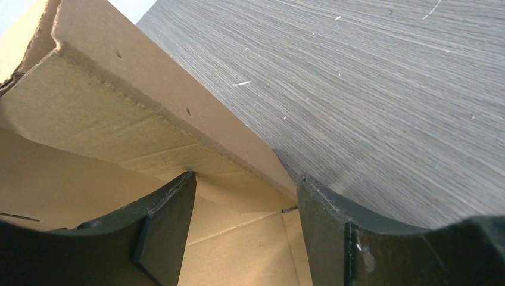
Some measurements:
Would you say the cardboard at pixel (102, 100) is left or right of the gripper?
Left
Could you tell me how far to the left or right the box at pixel (114, 123) is from the fingers, in mm? Roughly is fine.
Left by 50 millimetres
What's the depth to the cardboard at pixel (102, 100), in mm? Roughly is fine.
89 millimetres
